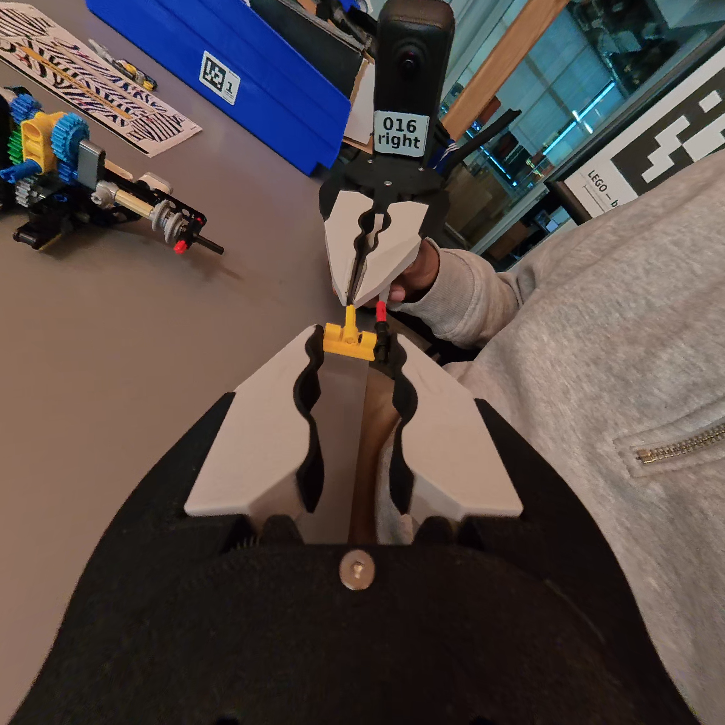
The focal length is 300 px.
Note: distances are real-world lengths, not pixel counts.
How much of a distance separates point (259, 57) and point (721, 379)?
18.96 inches

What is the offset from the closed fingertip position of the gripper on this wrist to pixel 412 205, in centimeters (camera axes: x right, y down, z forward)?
(3.3, -9.0, 5.0)

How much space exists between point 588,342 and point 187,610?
0.246 meters

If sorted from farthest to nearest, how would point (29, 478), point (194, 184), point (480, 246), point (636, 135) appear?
point (480, 246) > point (636, 135) > point (194, 184) > point (29, 478)

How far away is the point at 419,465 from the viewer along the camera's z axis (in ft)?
0.237

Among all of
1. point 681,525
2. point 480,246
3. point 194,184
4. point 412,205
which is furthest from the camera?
point 480,246

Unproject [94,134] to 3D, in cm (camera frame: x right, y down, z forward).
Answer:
(-20.1, -17.1, 22.8)

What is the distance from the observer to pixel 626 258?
220 millimetres

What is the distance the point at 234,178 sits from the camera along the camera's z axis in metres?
0.311

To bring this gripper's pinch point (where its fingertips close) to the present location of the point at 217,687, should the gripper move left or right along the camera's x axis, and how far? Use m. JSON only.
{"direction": "left", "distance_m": 0.018}

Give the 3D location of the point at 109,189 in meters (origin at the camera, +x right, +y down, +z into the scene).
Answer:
(-0.132, -0.090, 0.159)

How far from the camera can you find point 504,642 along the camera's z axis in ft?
0.140

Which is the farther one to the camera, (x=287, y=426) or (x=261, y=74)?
(x=261, y=74)

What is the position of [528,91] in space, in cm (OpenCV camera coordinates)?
(223.6, -364.6, 408.8)

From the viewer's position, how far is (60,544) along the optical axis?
10.9 centimetres

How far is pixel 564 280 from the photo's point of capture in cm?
26.8

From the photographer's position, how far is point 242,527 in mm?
61

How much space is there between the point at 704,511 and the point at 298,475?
0.182 m

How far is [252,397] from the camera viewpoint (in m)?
0.092

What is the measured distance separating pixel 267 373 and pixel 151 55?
1.538 ft

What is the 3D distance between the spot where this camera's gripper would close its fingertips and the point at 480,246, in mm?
4073

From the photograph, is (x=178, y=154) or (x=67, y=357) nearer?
(x=67, y=357)

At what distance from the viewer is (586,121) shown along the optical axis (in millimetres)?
3970

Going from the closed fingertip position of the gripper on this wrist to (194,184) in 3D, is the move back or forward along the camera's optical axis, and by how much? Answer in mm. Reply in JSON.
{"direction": "forward", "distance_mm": 114}

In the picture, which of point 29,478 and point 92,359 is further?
point 92,359

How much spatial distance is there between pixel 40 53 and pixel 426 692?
43.8 centimetres

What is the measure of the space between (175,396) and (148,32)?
16.84 inches
